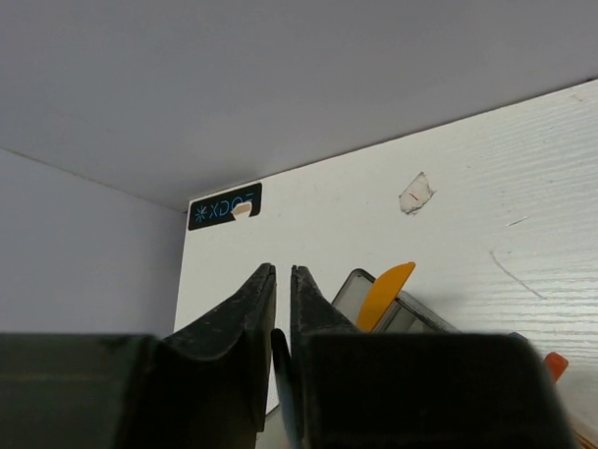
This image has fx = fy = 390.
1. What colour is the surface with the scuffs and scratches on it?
White
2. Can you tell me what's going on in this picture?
A dark two-fingered gripper is held over a scuffed white surface beside a grey container with an orange object sticking out, with plain grey walls behind.
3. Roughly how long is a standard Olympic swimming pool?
50 metres
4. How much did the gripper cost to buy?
Can't tell from a photo
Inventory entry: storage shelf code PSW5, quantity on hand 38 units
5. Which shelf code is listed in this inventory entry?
PSW5
6. Which is further into the scene, the point at (x=351, y=295) or the surface at (x=169, y=198)?
the surface at (x=169, y=198)
